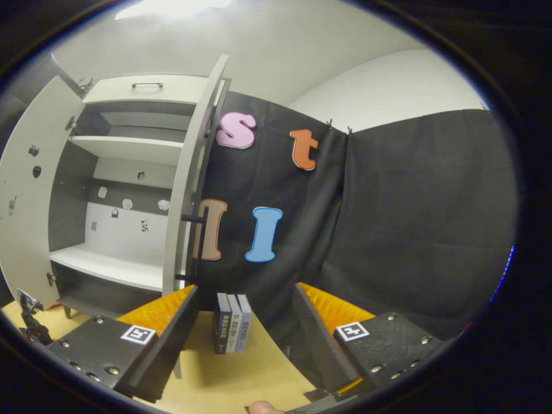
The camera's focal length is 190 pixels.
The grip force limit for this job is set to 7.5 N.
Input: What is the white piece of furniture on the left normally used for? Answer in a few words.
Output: Storing things on shelves
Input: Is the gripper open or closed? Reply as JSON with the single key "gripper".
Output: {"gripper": "open"}
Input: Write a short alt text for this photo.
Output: A fisheye view from a gripper shows a white cabinet, a dark cloth with colourful letters on it, and some books on a table.
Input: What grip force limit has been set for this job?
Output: The grip force limit is set to 7.5 N.
Input: What depth would a depth sensor at the camera report for the black cloth wall at (393, 230)? (in mm) Roughly is fine. Answer in a sentence.
Output: I'd estimate 699mm.
Input: The point at (328, 277) and the point at (380, 222): which is further from the camera? Answer in a sentence.
Output: That's the point at (328, 277).
